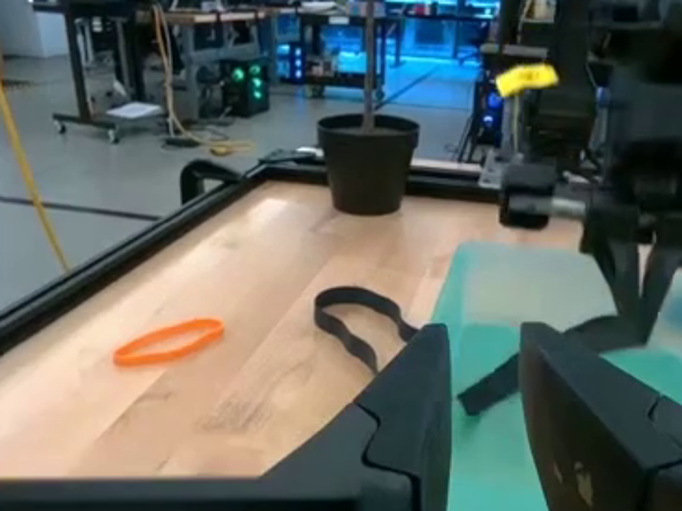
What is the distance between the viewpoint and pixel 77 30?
4495mm

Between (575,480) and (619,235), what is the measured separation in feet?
0.949

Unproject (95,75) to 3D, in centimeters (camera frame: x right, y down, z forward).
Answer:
(-201.0, -150.4, 526.5)

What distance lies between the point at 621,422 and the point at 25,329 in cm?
47.0

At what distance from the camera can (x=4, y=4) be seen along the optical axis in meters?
5.588

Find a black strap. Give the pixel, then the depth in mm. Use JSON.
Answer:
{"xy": [497, 383], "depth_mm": 371}

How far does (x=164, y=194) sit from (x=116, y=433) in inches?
128.21

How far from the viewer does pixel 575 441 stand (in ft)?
0.244

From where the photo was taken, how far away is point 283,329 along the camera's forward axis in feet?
1.529

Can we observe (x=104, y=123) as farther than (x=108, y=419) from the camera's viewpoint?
Yes

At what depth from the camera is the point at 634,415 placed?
66 millimetres

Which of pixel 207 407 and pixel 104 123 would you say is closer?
pixel 207 407

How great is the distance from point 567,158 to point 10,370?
60.9 cm

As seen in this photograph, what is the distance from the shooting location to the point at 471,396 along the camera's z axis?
370 mm

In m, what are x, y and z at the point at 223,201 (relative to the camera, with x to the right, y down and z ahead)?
(-0.131, -0.062, 0.714)

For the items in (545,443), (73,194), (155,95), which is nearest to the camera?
(545,443)

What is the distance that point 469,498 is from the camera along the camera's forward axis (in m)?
0.305

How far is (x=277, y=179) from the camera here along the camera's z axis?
2.654 feet
